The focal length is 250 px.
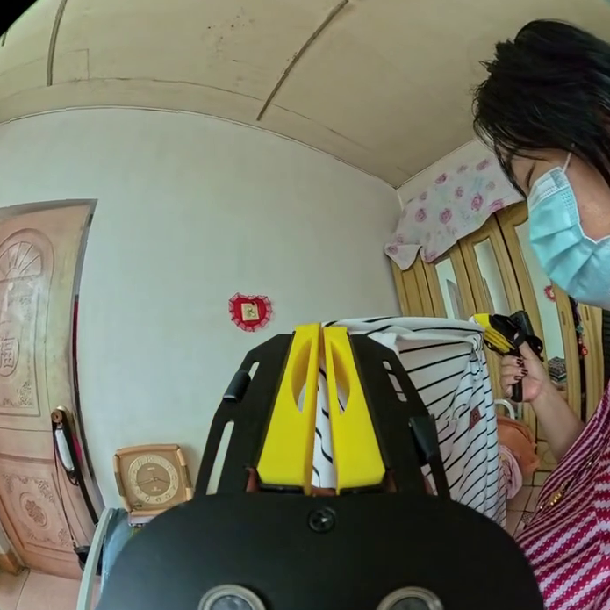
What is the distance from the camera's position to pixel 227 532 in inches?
1.55

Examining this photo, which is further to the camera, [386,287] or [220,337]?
[386,287]

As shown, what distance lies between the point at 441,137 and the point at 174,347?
356.9 centimetres

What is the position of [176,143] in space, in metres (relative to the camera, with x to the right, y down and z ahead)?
(-1.199, -1.520, 1.879)

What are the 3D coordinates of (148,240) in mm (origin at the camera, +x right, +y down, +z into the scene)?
(-1130, -486, 1579)

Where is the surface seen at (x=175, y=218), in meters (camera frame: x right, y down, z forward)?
(-0.998, -0.681, 1.731)

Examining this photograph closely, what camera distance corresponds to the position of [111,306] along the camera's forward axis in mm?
1336

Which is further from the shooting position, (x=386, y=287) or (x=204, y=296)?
(x=386, y=287)

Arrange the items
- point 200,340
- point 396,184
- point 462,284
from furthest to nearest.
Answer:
point 396,184, point 462,284, point 200,340

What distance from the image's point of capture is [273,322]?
6.340 ft

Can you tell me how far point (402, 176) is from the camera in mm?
3329

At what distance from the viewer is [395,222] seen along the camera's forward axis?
10.878 ft

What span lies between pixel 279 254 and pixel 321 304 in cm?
57.7

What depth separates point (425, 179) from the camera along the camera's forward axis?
3.01 m

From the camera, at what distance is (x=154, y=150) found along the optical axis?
1756 mm

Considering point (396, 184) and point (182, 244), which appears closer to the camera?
point (182, 244)

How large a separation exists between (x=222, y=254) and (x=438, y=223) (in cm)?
220.1

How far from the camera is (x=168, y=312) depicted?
5.006ft

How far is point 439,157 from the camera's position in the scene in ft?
9.07

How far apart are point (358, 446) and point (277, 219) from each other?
2348mm

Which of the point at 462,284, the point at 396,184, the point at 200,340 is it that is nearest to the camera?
the point at 200,340

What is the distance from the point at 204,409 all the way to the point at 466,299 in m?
2.53

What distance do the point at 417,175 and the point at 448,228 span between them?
4.714ft
